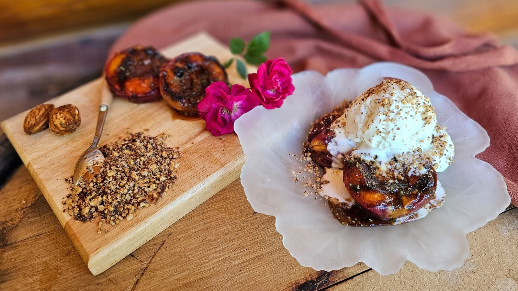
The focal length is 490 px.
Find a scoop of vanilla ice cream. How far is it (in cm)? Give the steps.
Pixel: (391, 118)
Endpoints: (346, 119), (435, 117)
Apparent size = sqrt((435 - 346)^2 + (119 - 117)^2) = 89 px
True size ≈ 6.8 cm
Depth = focal length * true size / apparent size = 490 * 6.8 / 89 = 37.4 cm
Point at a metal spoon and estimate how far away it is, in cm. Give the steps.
Pixel: (94, 147)
Endpoints: (76, 185), (105, 81)
Apparent size = sqrt((105 - 76)^2 + (185 - 81)^2) = 108 px
True size ≈ 9.1 cm
Depth = focal length * true size / apparent size = 490 * 9.1 / 108 = 41.3 cm
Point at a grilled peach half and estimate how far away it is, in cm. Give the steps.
Pixel: (387, 189)
Endpoints: (343, 181), (431, 197)
Apparent size = sqrt((431 - 343)^2 + (197 - 181)^2) = 89 px
True size ≈ 6.6 cm
Depth = focal length * true size / apparent size = 490 * 6.6 / 89 = 36.3 cm
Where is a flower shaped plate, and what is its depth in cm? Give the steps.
Pixel: (316, 215)
Endpoints: (241, 143), (494, 217)
Apparent size = sqrt((494 - 241)^2 + (217 - 143)^2) = 264 px
True size ≈ 20.4 cm
Depth = focal length * true size / apparent size = 490 * 20.4 / 264 = 37.9 cm
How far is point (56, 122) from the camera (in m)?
0.42
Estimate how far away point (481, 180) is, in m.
0.38
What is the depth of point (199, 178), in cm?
40.3
